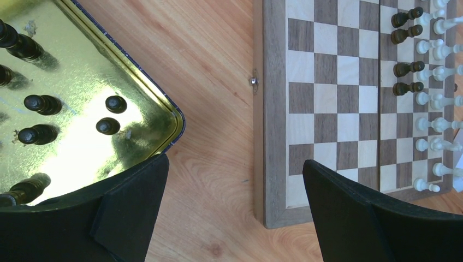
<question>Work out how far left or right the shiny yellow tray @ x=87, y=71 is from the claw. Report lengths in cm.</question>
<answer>left by 12.1</answer>
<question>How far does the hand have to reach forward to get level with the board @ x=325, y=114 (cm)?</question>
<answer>9.2</answer>
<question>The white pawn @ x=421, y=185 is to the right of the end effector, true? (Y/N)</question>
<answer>Y</answer>
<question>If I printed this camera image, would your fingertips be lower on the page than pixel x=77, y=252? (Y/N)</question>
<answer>N</answer>
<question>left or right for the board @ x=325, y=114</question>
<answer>right</answer>
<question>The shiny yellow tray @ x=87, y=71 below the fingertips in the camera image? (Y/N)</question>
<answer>N</answer>
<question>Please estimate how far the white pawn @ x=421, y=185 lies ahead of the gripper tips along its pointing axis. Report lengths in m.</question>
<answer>0.060</answer>
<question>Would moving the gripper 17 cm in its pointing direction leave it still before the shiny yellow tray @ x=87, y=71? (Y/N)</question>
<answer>N</answer>
